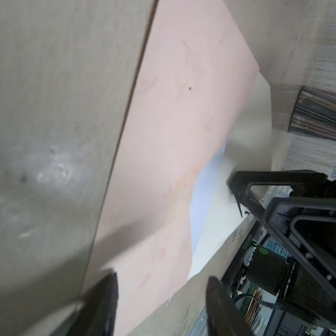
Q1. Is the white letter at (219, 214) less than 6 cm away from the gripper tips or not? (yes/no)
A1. no

